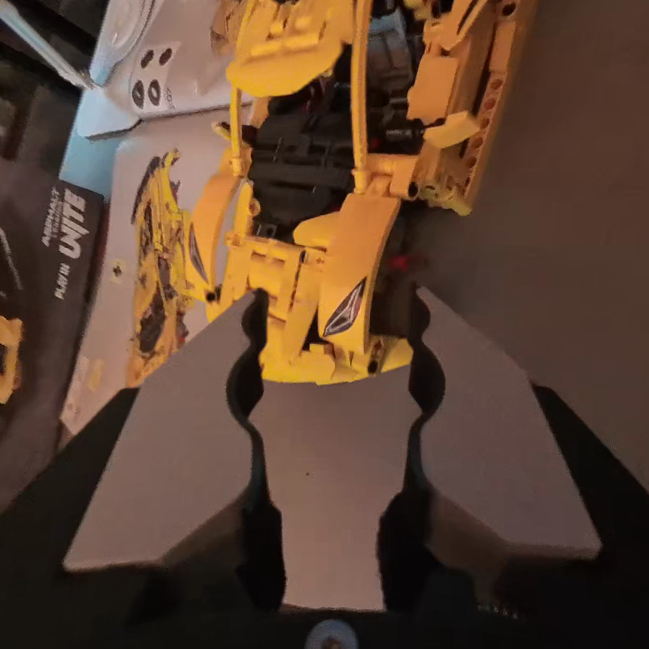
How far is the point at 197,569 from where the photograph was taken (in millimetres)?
65

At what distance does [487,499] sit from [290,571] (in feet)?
0.57

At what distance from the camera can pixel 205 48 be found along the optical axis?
1.058 ft

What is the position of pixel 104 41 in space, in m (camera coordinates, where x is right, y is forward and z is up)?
(-0.229, 0.494, 0.296)

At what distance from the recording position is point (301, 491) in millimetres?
216

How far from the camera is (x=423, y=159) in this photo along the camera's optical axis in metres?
0.16

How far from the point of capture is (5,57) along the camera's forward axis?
5.251ft

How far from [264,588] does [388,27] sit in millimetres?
247

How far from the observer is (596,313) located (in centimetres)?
14.7

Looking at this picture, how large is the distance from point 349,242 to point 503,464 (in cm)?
10.5

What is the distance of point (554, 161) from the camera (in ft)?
0.54

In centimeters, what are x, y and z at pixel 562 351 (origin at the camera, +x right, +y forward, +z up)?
(8.2, 15.1, -0.9)

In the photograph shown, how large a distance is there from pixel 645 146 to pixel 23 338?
1.416ft

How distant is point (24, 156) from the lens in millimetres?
3185

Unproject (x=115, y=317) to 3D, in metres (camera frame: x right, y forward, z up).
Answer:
(-0.164, 0.368, 0.005)

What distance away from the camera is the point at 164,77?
1.132ft
